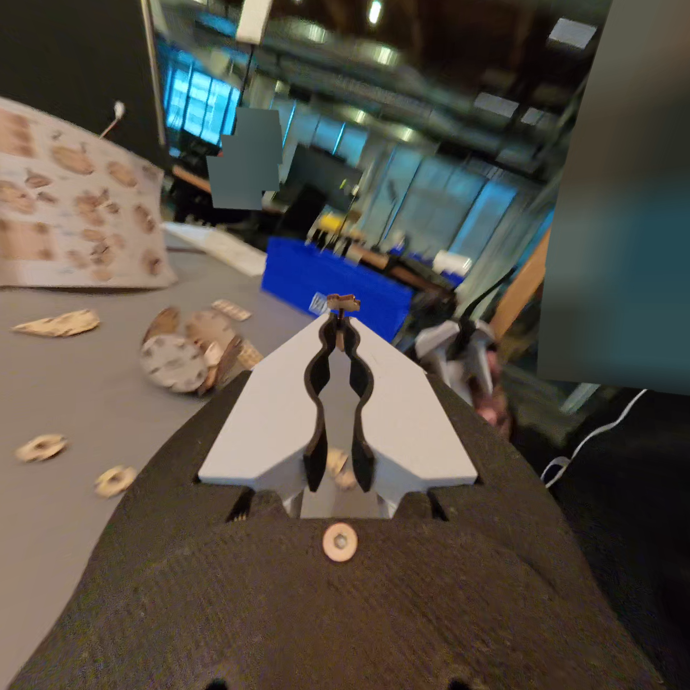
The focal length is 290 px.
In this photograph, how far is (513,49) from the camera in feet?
10.217

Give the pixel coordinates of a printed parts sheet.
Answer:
(74, 216)

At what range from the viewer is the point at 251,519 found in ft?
0.179

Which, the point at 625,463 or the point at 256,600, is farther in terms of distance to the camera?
the point at 625,463

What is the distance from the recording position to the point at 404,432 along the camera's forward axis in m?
0.075

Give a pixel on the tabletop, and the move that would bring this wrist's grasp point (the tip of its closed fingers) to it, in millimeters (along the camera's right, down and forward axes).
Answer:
(93, 392), offset (-195, 51, 72)

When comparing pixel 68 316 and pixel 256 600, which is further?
pixel 68 316

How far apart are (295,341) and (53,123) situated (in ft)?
1.315

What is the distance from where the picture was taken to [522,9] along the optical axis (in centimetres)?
261.0

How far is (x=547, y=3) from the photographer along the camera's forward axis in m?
1.880

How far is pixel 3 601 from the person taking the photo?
0.121 meters

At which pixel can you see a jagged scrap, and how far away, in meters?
[59,324], 0.268 meters

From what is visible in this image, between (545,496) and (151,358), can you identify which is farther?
(151,358)

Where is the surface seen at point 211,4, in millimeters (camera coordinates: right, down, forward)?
(-2090, -5350, 4543)

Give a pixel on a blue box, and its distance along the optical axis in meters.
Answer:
[325,276], 0.529 meters

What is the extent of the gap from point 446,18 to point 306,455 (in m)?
4.875

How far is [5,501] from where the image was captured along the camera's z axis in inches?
5.86

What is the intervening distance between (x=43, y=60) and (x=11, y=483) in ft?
1.416

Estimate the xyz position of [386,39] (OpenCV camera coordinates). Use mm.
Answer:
(568, -4181, 3965)

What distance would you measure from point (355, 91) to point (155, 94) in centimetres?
589.3

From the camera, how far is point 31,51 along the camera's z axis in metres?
0.300
